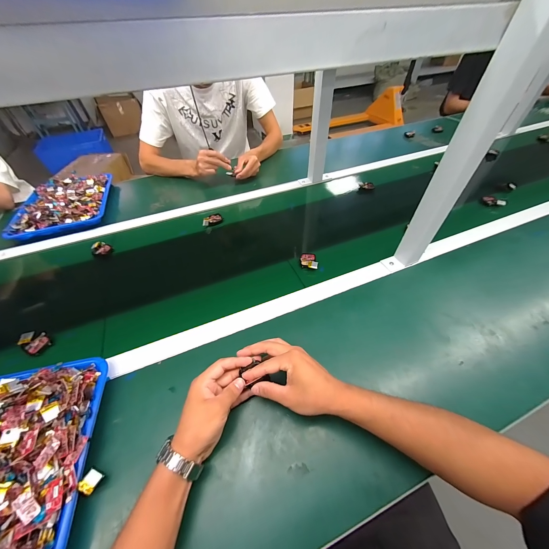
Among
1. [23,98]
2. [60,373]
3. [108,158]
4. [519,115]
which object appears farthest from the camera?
[108,158]

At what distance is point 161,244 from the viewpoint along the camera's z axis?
28.96 inches

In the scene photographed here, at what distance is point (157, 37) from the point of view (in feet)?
0.59

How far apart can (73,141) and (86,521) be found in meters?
2.68

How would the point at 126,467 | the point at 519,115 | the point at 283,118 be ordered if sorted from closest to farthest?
the point at 126,467 < the point at 519,115 < the point at 283,118

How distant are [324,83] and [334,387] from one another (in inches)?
27.49

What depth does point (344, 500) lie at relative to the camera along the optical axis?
0.29m

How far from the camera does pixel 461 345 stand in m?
0.40

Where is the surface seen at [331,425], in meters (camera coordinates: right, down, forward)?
(0.083, 0.221, 0.338)

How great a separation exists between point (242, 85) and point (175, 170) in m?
0.39

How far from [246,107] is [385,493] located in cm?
113.3

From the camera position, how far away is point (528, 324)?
1.375 ft

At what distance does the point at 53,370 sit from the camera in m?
0.35

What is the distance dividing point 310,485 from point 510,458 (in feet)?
0.74

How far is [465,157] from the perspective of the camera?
35.5cm

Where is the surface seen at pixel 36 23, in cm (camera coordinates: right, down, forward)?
(-16.0, -16.8, 15.5)

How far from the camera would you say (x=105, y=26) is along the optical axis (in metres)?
0.17

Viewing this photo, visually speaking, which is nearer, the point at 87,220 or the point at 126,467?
the point at 126,467

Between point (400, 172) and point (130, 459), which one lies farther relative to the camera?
point (400, 172)

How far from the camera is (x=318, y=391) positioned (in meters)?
0.29

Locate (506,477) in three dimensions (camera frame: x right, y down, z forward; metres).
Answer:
(0.239, 0.210, 0.238)

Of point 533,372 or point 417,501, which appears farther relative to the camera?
point 417,501

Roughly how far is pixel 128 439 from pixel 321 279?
1.457 feet
